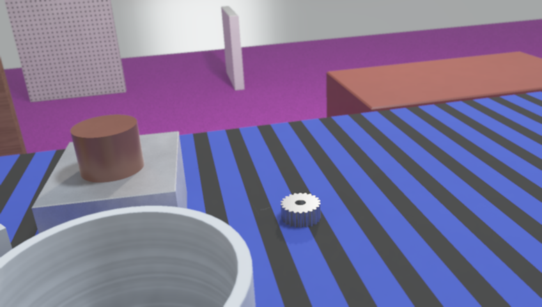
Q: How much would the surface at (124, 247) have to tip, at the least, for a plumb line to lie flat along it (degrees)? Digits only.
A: 0
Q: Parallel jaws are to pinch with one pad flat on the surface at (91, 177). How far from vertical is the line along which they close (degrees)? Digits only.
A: 90
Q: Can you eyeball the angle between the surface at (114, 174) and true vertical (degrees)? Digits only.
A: 0
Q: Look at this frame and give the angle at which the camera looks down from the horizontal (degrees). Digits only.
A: 24
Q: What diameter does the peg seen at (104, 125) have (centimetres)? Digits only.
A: 4.1
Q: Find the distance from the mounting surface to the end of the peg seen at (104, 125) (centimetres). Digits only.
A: 3.0
